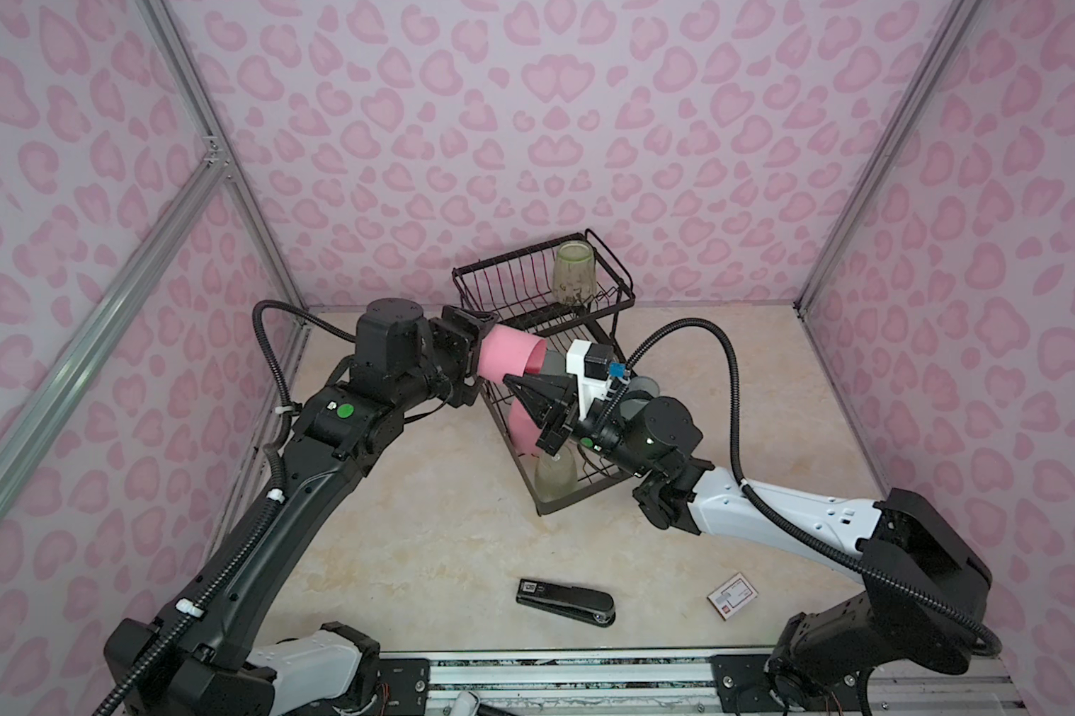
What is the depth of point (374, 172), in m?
1.01
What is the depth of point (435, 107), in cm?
92.2
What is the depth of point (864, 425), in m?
1.07
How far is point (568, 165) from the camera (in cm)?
100.2
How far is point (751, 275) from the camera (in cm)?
121.0
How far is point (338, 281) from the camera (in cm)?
121.0
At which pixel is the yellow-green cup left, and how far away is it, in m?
(574, 261), 0.912 m
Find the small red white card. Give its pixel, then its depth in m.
(736, 593), 0.822 m
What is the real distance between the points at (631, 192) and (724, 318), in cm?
38.3
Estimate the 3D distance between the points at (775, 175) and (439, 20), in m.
0.67
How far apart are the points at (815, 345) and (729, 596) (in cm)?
65.7
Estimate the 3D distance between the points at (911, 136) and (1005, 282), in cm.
31.6
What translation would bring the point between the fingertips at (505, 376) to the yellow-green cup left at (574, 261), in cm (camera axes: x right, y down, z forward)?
10.9, -18.6, 25.2
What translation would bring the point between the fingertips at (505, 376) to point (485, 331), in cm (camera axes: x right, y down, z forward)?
-2.4, -5.5, -2.2
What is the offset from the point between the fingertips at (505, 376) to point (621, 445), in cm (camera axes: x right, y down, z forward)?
13.7, 8.0, -3.4
